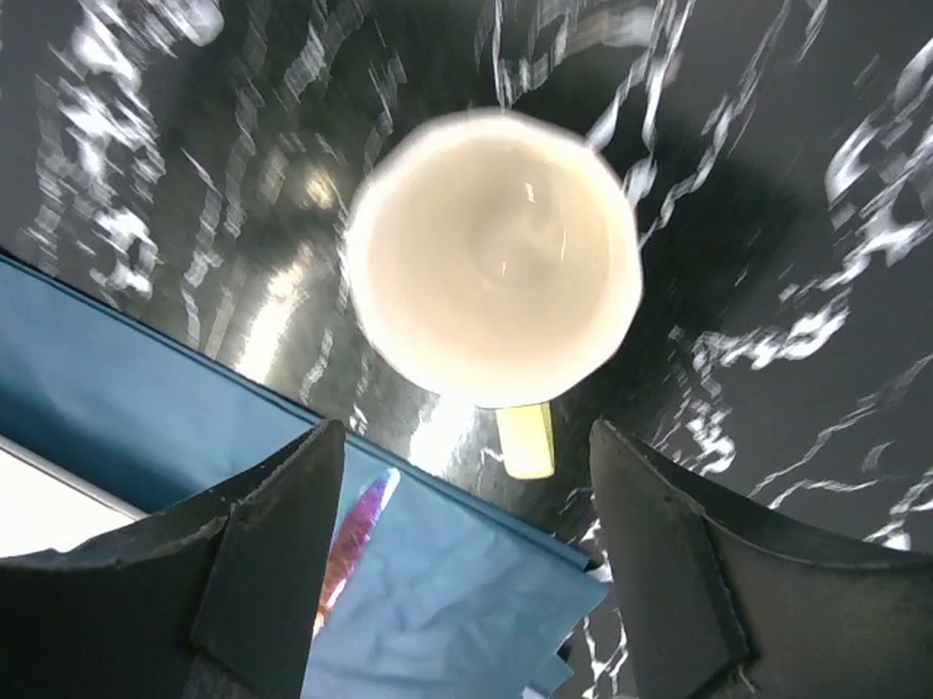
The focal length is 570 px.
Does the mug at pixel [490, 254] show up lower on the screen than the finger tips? no
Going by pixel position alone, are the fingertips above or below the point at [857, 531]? above
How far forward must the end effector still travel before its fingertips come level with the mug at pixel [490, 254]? roughly 13.1 cm
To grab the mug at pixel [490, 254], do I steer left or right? right
